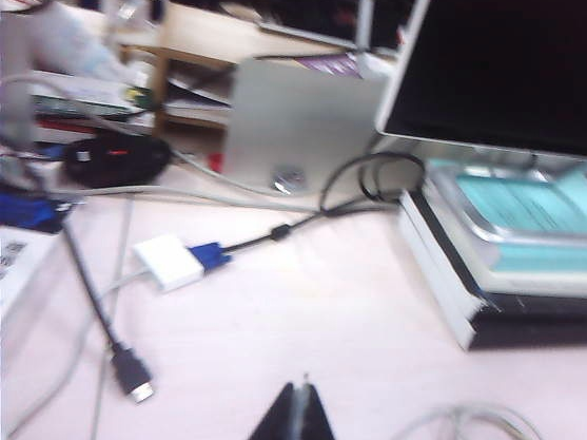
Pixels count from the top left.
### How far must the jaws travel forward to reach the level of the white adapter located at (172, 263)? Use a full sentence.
Counting only the direction the gripper points, the white adapter located at (172, 263) is ahead of the jaw tips by 0.301 m.

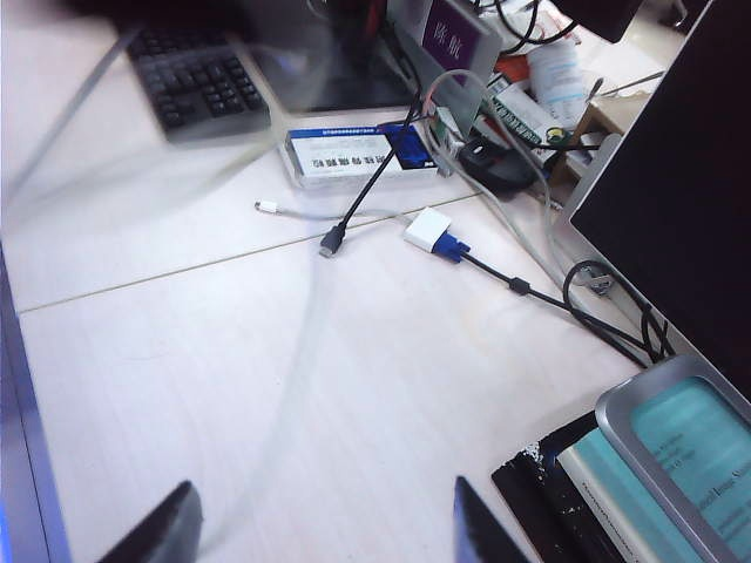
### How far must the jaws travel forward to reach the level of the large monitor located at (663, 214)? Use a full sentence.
Counting only the direction the gripper points, the large monitor located at (663, 214) is ahead of the jaw tips by 0.285 m.

